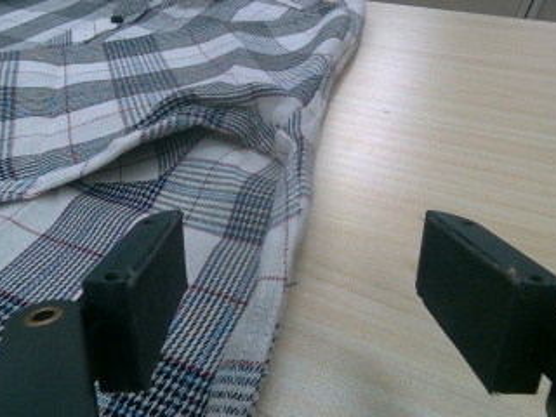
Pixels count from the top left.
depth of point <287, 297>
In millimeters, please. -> I'd estimate 139mm.
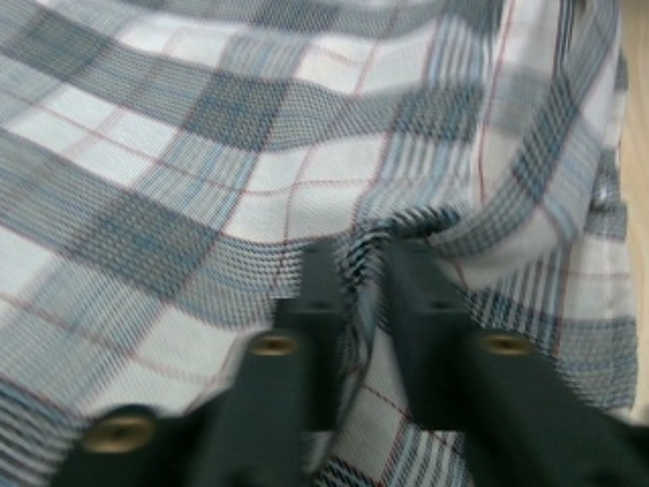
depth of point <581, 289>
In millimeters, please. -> I'd estimate 139mm.
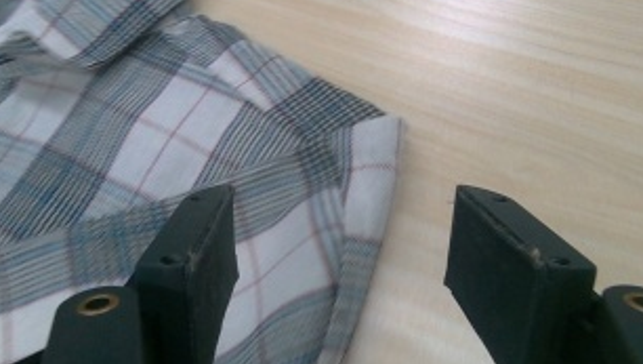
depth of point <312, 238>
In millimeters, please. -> I'd estimate 164mm.
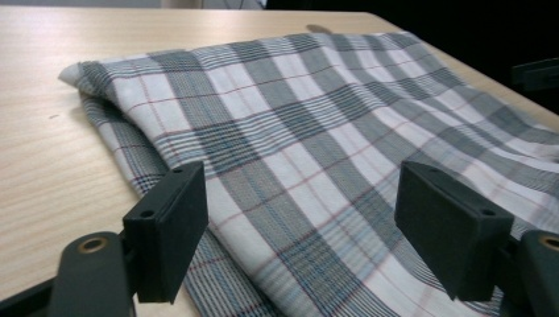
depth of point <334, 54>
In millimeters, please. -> I'd estimate 348mm.
